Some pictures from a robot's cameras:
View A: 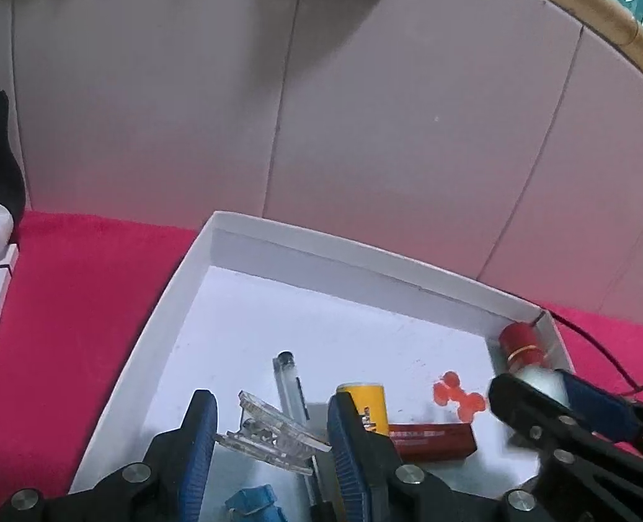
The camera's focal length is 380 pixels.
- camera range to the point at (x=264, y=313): 23 centimetres
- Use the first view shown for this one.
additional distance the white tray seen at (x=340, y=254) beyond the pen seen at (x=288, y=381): 5 centimetres
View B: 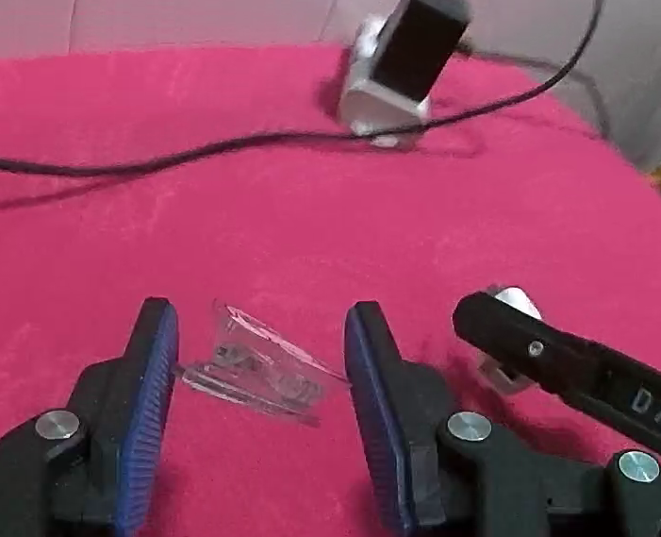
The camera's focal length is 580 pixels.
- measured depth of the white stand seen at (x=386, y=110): 34 centimetres
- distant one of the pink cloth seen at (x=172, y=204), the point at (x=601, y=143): The point at (x=601, y=143)
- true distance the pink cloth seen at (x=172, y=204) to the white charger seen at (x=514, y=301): 15 centimetres
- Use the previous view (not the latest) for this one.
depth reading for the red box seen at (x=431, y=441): 17 centimetres
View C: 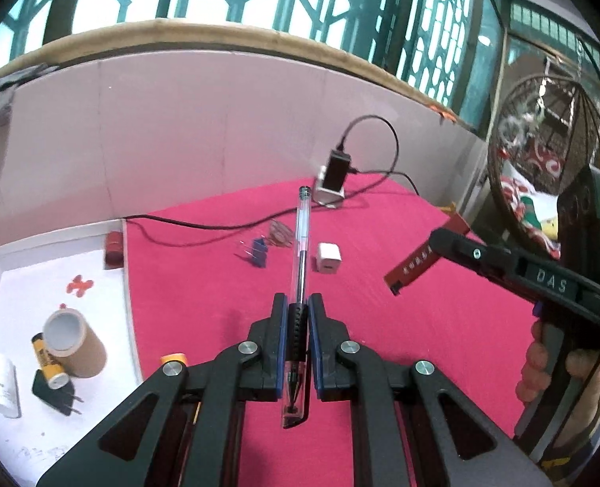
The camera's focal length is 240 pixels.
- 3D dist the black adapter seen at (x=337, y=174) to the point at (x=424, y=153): 67 centimetres
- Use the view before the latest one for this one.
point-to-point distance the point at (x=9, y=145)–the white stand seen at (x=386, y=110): 22 centimetres
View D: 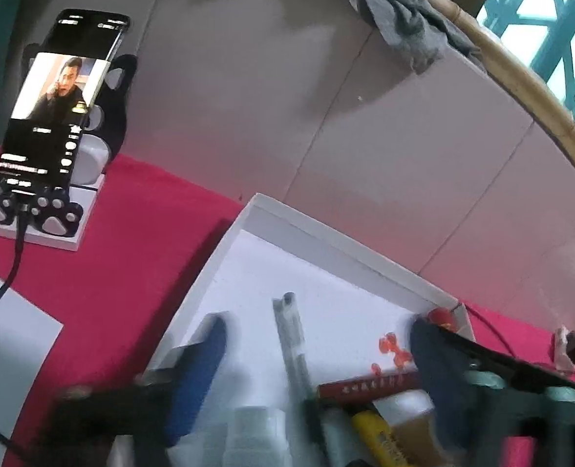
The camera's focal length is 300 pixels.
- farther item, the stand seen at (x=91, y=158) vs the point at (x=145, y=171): The point at (x=145, y=171)
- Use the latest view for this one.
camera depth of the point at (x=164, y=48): 23 centimetres
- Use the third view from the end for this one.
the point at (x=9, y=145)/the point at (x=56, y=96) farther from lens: The point at (x=56, y=96)
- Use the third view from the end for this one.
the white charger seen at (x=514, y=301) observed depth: 21 centimetres
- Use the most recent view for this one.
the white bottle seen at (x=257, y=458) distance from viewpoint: 11 centimetres
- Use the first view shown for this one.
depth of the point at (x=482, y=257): 31 centimetres
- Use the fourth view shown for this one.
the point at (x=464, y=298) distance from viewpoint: 37 centimetres
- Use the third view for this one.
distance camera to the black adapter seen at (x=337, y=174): 41 centimetres
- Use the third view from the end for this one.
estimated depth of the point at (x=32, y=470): 7 centimetres
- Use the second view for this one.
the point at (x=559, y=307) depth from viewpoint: 32 centimetres
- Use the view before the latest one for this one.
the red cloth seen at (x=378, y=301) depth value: 29 centimetres
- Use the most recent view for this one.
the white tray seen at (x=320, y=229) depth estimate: 27 centimetres
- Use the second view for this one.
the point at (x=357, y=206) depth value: 31 centimetres
